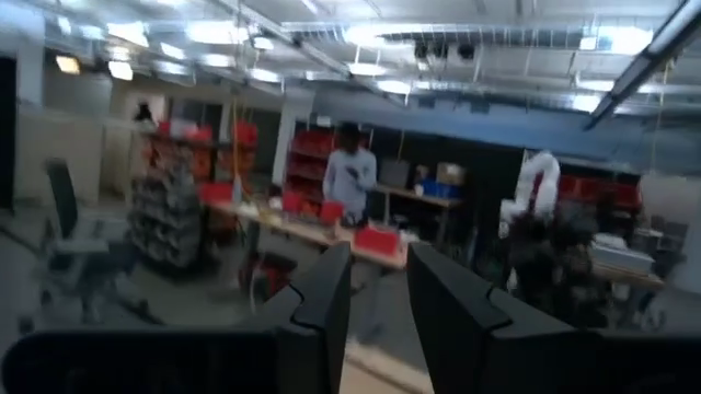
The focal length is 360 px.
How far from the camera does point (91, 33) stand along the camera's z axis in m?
4.10

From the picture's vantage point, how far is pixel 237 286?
3019 millimetres

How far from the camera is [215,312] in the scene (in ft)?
8.55

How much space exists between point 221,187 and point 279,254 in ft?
2.41

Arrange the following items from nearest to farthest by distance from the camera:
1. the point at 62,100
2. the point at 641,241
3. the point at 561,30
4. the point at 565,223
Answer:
the point at 565,223, the point at 561,30, the point at 641,241, the point at 62,100

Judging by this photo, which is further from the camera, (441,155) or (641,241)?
(441,155)

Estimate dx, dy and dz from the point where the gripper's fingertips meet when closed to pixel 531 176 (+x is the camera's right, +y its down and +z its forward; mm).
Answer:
(1080, -165, 2042)

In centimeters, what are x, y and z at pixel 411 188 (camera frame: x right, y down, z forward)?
(70.4, -14.3, 429.1)

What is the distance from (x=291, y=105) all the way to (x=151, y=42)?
179.1 centimetres

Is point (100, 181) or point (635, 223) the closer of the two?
point (635, 223)

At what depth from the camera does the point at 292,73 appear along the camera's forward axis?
4.75 meters

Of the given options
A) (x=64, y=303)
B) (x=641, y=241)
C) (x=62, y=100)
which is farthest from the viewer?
(x=62, y=100)

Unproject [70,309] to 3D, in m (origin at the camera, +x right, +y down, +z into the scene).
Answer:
(-1.808, 0.696, 2.245)

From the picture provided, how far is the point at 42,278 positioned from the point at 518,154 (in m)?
4.29

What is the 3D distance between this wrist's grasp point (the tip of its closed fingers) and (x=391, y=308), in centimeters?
313.7

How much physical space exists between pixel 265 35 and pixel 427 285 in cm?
433.7

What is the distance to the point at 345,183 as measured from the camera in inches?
113.49

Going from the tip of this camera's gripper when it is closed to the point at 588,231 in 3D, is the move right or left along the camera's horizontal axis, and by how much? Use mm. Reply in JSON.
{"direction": "right", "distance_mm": 360}

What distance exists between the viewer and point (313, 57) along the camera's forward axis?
397.9cm

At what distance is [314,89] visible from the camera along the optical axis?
4.86 metres

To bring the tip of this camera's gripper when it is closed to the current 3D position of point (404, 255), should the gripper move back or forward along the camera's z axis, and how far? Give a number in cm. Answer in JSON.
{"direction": "forward", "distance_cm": 213.6}

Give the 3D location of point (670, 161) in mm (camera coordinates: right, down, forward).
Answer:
(3297, -407, 3637)

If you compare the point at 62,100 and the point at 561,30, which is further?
the point at 62,100

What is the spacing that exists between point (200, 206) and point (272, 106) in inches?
84.85

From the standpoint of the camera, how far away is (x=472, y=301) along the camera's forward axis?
69 millimetres

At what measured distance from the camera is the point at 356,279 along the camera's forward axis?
351.4cm

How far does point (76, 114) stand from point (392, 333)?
4274mm
